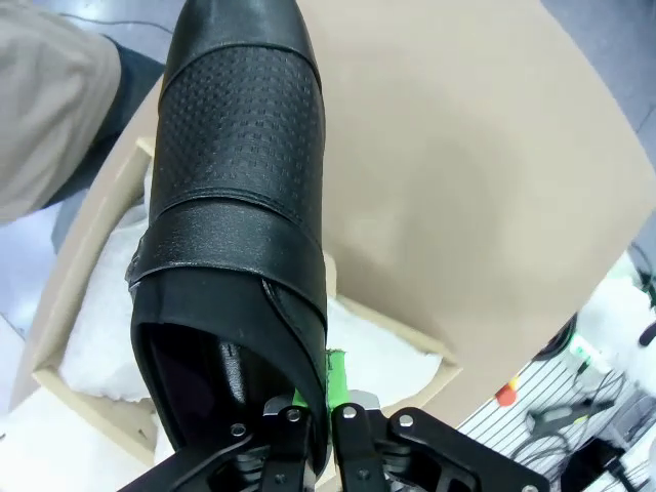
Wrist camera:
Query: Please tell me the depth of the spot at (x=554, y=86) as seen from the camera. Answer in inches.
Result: 12.1 inches or so.
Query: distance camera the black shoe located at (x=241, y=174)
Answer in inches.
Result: Around 4.1 inches.
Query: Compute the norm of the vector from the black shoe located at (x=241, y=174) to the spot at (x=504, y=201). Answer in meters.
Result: I get 0.332 meters.
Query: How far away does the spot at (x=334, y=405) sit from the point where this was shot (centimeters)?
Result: It's about 10.7 centimeters away.
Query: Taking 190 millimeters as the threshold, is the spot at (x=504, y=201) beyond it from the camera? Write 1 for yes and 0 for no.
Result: 1
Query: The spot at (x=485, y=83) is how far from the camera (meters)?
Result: 0.324 meters or so.
